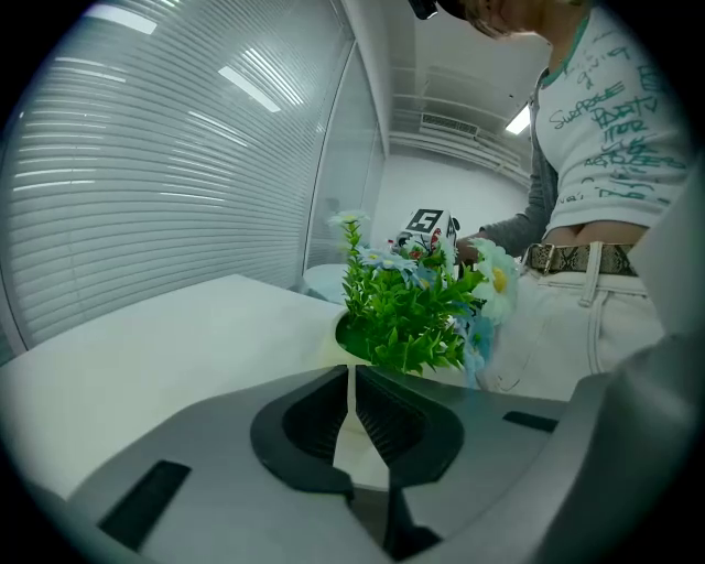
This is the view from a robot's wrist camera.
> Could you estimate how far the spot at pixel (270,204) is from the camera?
I'd say 0.585 m.
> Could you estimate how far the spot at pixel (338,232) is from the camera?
I'd say 1.363 m.
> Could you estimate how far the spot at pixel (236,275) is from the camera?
I'd say 0.426 m.
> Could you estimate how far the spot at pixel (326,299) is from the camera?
I'd say 0.536 m.
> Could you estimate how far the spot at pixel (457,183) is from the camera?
I'd say 2.443 m.
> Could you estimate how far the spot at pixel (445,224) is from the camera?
I'd say 0.227 m.
